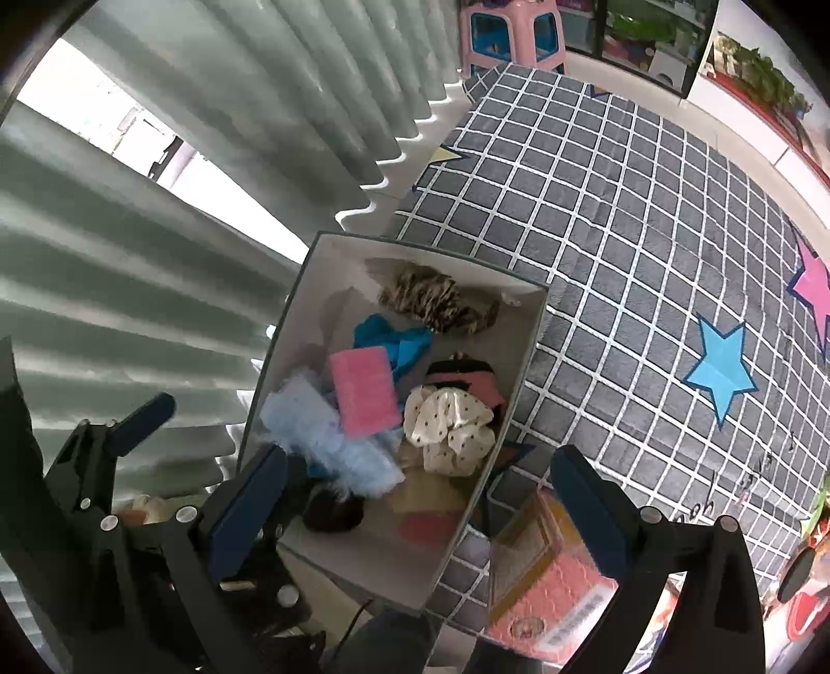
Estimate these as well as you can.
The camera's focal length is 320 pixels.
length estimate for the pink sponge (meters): 0.069
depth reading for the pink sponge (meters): 0.248
